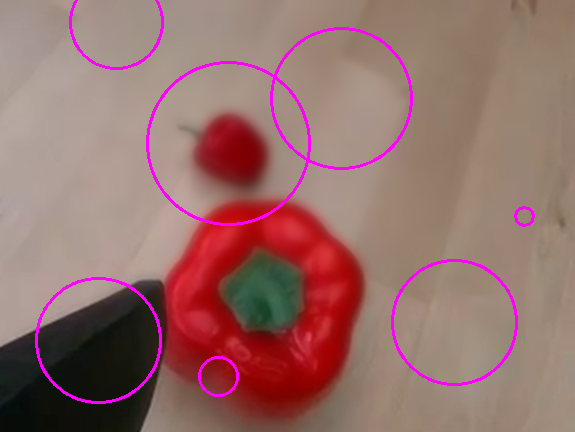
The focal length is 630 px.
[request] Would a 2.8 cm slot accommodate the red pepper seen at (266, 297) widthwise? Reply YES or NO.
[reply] NO
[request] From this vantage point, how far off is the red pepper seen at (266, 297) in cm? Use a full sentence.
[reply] The red pepper seen at (266, 297) appears at a camera distance of 21.4 cm.
